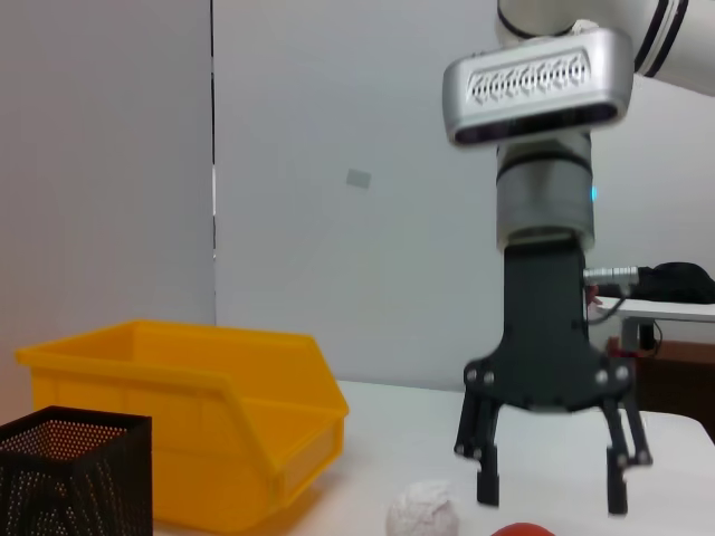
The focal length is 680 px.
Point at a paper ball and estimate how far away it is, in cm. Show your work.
Position in the image: (425, 515)
Edge pixels: (389, 508), (455, 508)
Apparent span = 455 − 389 = 66 px
Real span ≈ 4.7 cm
Depth = focal length × real span / apparent span = 680 × 4.7 / 66 = 48.4 cm
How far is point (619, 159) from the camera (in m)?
2.56
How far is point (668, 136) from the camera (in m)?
2.52
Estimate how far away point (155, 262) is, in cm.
78.1
